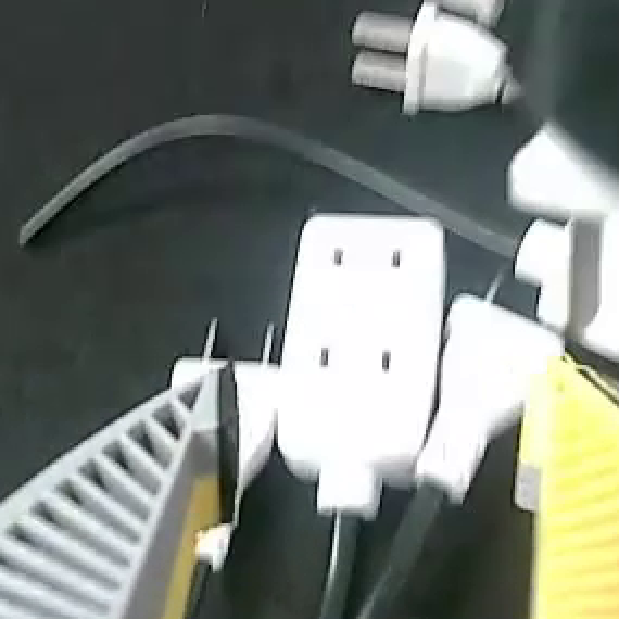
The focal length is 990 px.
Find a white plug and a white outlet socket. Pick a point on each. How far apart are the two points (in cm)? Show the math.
White plug: pixel (437, 59), depth ≈ 25.0 cm
White outlet socket: pixel (363, 322), depth ≈ 20.0 cm
Difference in the image plane ≈ 6.6 cm
Depth difference = 25.0 − 20.0 = 5.0 cm
Distance = √(difference in the image plane² + depth difference²) = √(6.6² + 5.0²) = 8.3 cm
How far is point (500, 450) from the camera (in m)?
0.200
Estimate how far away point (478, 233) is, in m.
0.229
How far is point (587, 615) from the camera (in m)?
0.085
